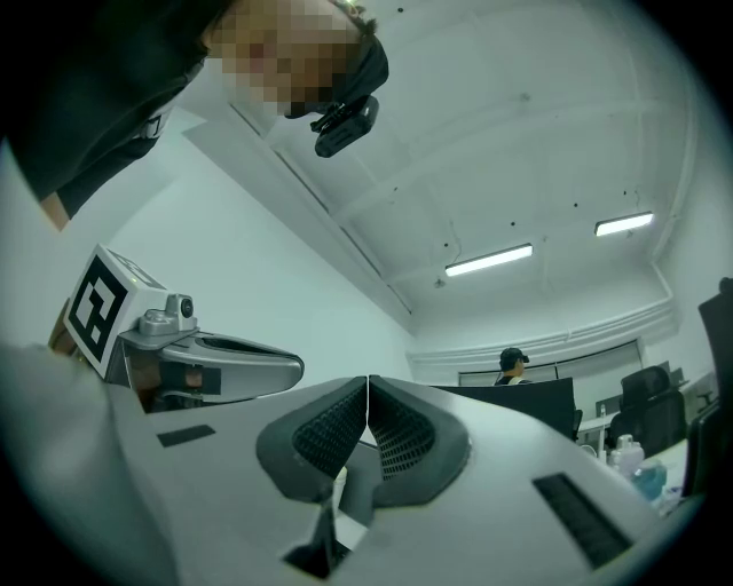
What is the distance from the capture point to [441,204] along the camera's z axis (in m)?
2.051

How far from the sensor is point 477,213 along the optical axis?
200.3cm

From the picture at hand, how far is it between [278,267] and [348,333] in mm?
1080

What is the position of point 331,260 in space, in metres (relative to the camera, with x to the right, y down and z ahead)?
(-0.512, -0.488, 2.450)

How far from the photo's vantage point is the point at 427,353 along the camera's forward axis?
2876 millimetres

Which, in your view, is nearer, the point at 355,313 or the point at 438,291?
the point at 355,313

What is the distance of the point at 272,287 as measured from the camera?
1464 mm

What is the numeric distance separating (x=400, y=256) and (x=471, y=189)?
1.521 meters

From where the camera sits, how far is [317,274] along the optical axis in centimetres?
195.3

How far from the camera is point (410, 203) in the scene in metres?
2.158

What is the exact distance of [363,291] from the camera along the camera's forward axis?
2803 mm

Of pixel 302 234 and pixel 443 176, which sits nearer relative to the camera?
pixel 443 176

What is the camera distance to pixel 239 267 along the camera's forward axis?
1.270 meters

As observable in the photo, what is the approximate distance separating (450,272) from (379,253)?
126.9cm

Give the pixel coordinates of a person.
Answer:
(513,364)

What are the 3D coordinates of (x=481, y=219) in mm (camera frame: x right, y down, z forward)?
(1591, -1042, 2043)

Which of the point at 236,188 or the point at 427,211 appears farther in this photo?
the point at 427,211

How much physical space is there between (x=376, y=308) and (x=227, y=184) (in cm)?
245.6
